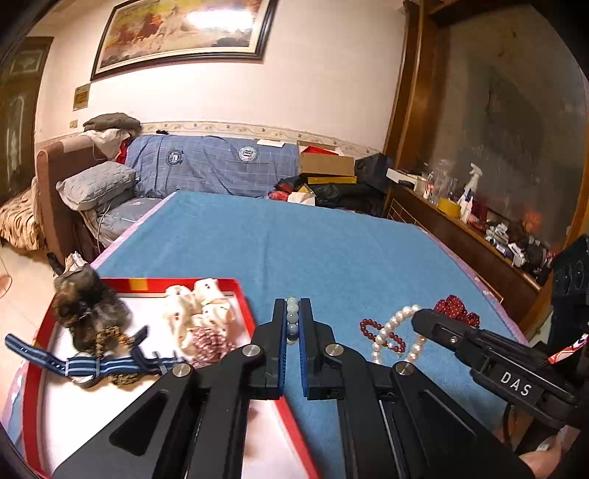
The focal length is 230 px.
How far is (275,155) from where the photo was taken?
5.198 feet

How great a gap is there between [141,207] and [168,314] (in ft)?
4.774

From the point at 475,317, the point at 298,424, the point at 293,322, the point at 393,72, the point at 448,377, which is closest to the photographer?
the point at 293,322

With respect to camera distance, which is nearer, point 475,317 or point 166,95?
point 475,317

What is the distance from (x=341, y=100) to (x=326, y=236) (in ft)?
5.351

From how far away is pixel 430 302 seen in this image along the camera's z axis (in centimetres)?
37.5

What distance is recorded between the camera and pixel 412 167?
136.5cm

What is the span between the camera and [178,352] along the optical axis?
0.664ft

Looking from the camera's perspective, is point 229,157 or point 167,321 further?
point 229,157

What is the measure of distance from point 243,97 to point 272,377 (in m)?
2.005

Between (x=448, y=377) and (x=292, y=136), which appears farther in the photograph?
(x=292, y=136)

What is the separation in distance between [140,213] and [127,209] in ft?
0.486

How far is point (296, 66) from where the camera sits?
143.0cm

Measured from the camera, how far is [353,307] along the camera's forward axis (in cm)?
33.7

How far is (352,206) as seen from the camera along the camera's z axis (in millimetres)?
1422

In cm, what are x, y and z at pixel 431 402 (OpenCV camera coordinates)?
(4.4, 5.0, 4.9)

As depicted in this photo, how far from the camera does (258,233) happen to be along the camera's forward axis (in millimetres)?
489

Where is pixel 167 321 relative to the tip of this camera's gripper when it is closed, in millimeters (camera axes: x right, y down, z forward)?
(-129, 43, 68)

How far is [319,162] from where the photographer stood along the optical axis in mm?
1353

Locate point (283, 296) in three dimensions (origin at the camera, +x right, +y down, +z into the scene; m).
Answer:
(-0.014, 0.074, 0.333)

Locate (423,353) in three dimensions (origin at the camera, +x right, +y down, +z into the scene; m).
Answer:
(0.191, 0.157, 0.263)

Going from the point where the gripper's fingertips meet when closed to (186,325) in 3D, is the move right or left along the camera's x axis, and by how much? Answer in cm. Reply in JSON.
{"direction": "left", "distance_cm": 11.0}

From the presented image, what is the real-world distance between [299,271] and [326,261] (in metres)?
0.071

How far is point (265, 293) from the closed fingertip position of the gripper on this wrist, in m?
0.205

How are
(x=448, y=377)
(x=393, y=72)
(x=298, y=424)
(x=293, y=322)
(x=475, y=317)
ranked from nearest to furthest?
(x=293, y=322) → (x=298, y=424) → (x=448, y=377) → (x=475, y=317) → (x=393, y=72)

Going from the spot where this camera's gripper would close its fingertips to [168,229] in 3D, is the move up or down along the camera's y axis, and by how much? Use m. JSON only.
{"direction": "up", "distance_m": 0.070}

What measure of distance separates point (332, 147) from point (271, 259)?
1602 millimetres
